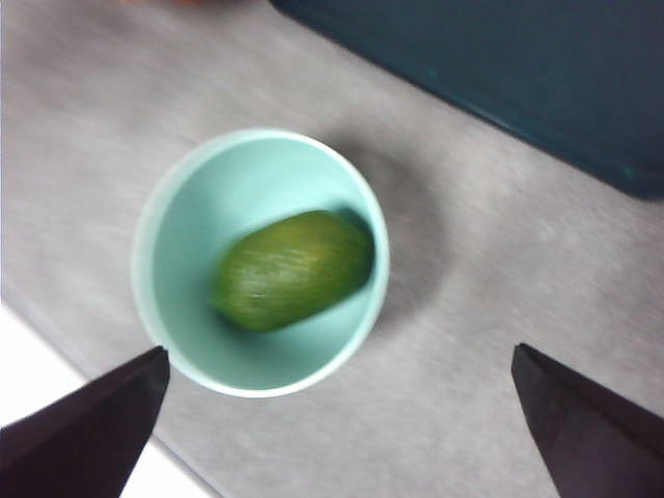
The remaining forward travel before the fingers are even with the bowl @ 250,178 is 0.132 m.
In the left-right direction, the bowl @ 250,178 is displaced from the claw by 0.047 m left.
